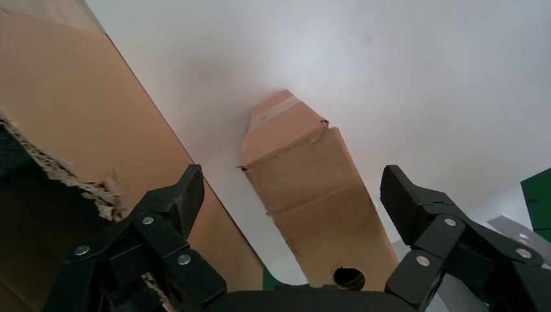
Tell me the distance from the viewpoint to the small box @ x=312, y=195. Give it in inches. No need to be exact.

About 6 inches.

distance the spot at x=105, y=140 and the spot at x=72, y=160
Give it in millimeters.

Just about 49 millimeters.

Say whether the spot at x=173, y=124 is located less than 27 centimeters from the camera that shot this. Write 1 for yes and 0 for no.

0

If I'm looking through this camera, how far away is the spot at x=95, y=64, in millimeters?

It's 283 millimeters away.

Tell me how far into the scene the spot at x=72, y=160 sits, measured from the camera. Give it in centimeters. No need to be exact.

Estimated at 19 centimeters.

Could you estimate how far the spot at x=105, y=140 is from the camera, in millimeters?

236 millimeters, roughly.

